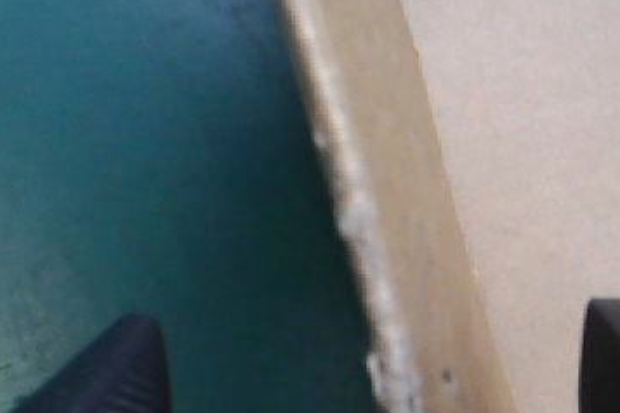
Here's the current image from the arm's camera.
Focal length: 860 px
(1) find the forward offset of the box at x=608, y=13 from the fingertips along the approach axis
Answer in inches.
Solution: I'd say 3.5 inches.
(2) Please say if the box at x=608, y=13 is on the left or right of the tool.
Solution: The answer is right.
